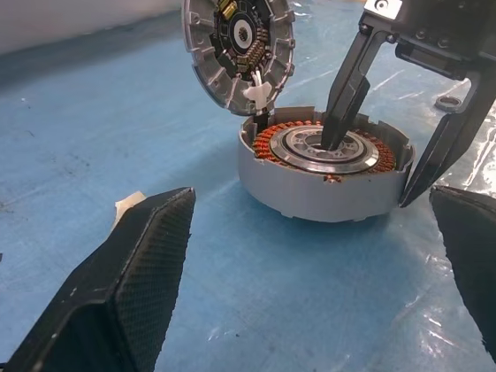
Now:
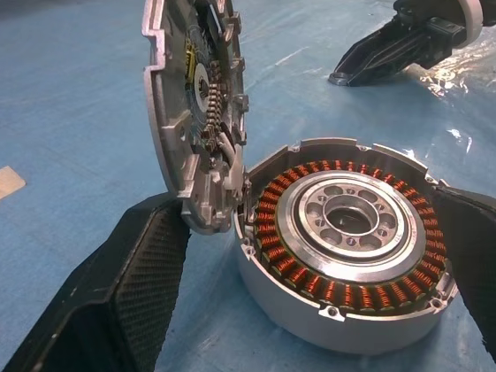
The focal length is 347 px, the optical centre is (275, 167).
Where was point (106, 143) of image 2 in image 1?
[222, 169]
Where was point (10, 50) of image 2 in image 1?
[127, 82]
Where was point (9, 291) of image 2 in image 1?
hidden
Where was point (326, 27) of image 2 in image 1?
hidden
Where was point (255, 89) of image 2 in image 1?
hidden
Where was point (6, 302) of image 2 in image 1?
hidden
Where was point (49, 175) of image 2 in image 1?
hidden
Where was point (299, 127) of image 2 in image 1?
hidden
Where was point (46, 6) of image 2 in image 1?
[152, 42]
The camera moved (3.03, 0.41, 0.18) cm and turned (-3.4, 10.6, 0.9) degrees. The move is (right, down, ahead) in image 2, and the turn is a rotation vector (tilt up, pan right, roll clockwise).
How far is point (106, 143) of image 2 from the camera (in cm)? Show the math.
Same point in image 1: (222, 169)
Lens distortion: small
Without the rotation = (222, 169) rotated by (3.4, -10.6, -0.9) degrees = (153, 149)
Shift in x = 153 − 106 = 47 px
Pixels from centre = 153 − 275 = -122 px
Depth = (focal length × move right − pixels from centre × move ahead) / shift = (347 × 3.03 − (-122) × 0.18) / 47 = (1051.41 − (-21.96)) / 47 = 1073.37 / 47 = 22.8 cm
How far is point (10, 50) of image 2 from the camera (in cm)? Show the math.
Same point in image 1: (127, 82)
Lens distortion: too large to triangulate
Estimated depth ≈ 33.2 cm
